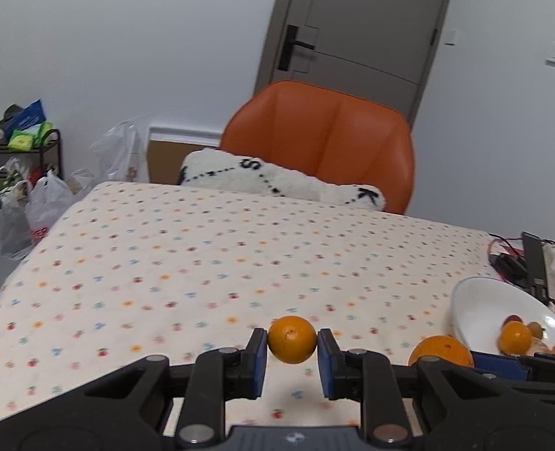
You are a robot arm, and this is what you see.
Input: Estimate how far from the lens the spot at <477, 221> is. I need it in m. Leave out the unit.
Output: 1.16
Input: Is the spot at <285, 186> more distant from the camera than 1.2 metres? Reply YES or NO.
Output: NO
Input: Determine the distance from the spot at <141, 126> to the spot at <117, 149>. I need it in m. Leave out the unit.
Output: 0.26
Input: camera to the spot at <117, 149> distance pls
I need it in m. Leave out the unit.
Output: 1.33
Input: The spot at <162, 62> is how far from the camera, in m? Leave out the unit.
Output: 1.40
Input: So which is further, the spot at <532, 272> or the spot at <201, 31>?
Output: spot at <201, 31>
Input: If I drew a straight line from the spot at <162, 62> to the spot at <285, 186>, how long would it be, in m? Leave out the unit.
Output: 1.12
